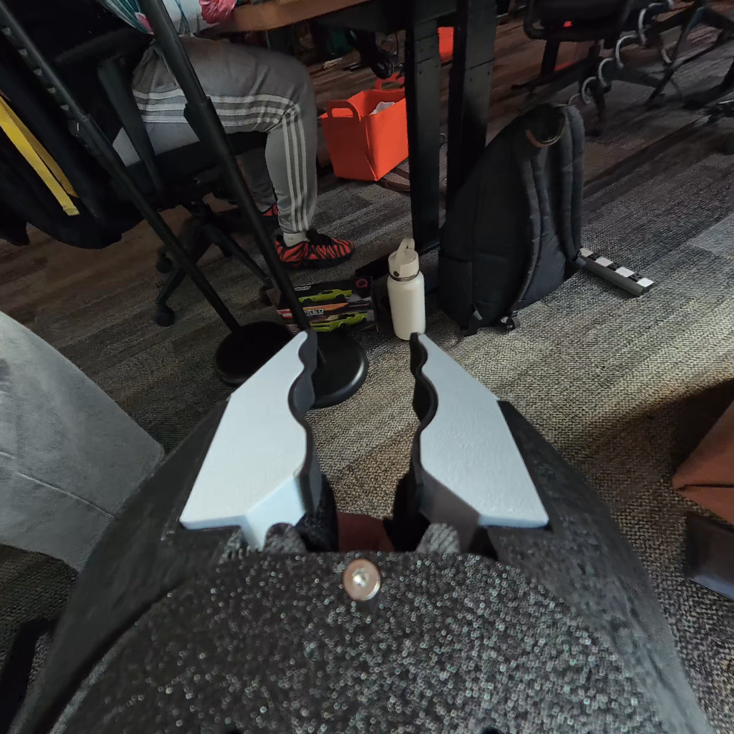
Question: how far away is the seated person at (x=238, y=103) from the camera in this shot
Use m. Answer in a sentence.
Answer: Measured from the camera, the seated person at (x=238, y=103) is 0.749 m away.

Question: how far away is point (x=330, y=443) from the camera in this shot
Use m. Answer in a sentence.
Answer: Measured from the camera, point (x=330, y=443) is 0.732 m away.

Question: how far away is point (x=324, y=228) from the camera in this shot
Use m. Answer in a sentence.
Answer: Measured from the camera, point (x=324, y=228) is 1.364 m away.

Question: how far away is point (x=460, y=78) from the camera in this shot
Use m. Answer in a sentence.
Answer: Measured from the camera, point (x=460, y=78) is 0.628 m away.

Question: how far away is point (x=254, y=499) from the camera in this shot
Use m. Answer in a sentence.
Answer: Measured from the camera, point (x=254, y=499) is 0.065 m away.

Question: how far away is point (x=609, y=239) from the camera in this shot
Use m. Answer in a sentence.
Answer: Measured from the camera, point (x=609, y=239) is 1.007 m away.

